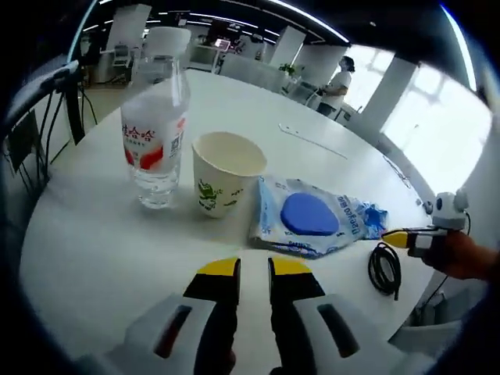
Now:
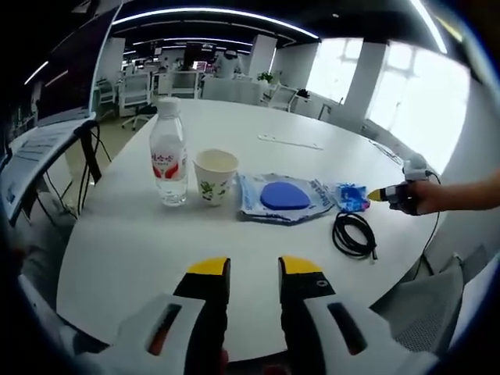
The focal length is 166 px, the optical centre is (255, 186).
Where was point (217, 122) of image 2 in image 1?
[233, 101]
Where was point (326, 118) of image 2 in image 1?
[343, 123]
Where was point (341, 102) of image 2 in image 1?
[359, 111]
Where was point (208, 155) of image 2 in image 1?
[220, 144]
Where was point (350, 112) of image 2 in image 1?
[367, 122]
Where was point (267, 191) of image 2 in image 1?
[291, 204]
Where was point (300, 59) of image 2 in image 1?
[325, 59]
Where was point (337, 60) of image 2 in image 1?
[363, 68]
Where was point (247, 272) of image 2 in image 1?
[252, 328]
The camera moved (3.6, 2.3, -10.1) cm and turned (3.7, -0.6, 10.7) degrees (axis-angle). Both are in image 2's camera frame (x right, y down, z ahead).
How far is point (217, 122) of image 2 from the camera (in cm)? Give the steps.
Match in image 1: (233, 101)
Lens distortion: too large to triangulate
Depth by eye ~ 63.4 cm
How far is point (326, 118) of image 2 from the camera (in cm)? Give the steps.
Match in image 1: (343, 123)
Lens distortion: too large to triangulate
Depth by eye ~ 311.2 cm
